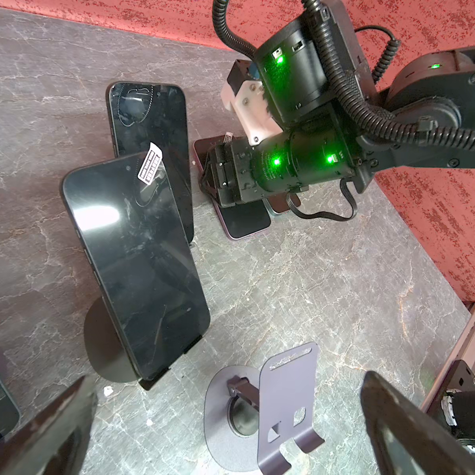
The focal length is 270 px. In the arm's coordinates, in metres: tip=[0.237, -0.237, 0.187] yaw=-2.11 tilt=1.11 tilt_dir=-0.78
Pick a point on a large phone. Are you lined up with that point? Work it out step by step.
Large phone: pixel (119, 202)
Going straight down, the gripper lands at: (137, 413)
Offset right in the image ≈ -0.050 m
Offset up in the image ≈ 0.105 m
Image right, in the arm's axes = (cos(yaw), sin(yaw)) = (cos(-2.11), sin(-2.11)) = (-0.513, -0.858)
Image up, in the arm's axes = (-sin(yaw), cos(yaw)) = (0.858, -0.513)
Move = offset right × image right + offset up × image up = -0.050 × (-0.513, -0.858) + 0.105 × (0.858, -0.513) = (0.116, -0.011) m
Goal = tip + move = (0.237, -0.237) + (0.116, -0.011) = (0.353, -0.248) m
Length of the move = √(0.116² + (-0.011)²) = 0.117 m
Lined up (within 0.02 m)? 0.117 ≥ 0.02, so no
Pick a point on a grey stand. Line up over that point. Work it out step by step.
Grey stand: pixel (272, 394)
Going straight down, the gripper lands at: (137, 413)
Offset right in the image ≈ 0.078 m
Offset up in the image ≈ 0.007 m
Image right, in the arm's axes = (cos(yaw), sin(yaw)) = (cos(-2.11), sin(-2.11)) = (-0.513, -0.858)
Image up, in the arm's axes = (-sin(yaw), cos(yaw)) = (0.858, -0.513)
Move = offset right × image right + offset up × image up = 0.078 × (-0.513, -0.858) + 0.007 × (0.858, -0.513) = (-0.034, -0.071) m
Goal = tip + move = (0.237, -0.237) + (-0.034, -0.071) = (0.203, -0.308) m
Length of the move = √((-0.034)² + (-0.071)²) = 0.079 m
Already lined up (within 0.02 m)? 0.079 ≥ 0.02, so no
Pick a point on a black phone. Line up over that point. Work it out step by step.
Black phone: pixel (145, 107)
Going straight down, the gripper lands at: (137, 413)
Offset right in the image ≈ -0.049 m, ignoring height (the point only appears right of the landing spot because of the viewpoint)
Offset up in the image ≈ 0.198 m
Image right, in the arm's axes = (cos(yaw), sin(yaw)) = (cos(-2.11), sin(-2.11)) = (-0.513, -0.858)
Image up, in the arm's axes = (-sin(yaw), cos(yaw)) = (0.858, -0.513)
Move = offset right × image right + offset up × image up = -0.049 × (-0.513, -0.858) + 0.198 × (0.858, -0.513) = (0.195, -0.060) m
Goal = tip + move = (0.237, -0.237) + (0.195, -0.060) = (0.432, -0.297) m
Length of the move = √(0.195² + (-0.060)²) = 0.204 m
Already lined up (within 0.02 m)? 0.204 ≥ 0.02, so no
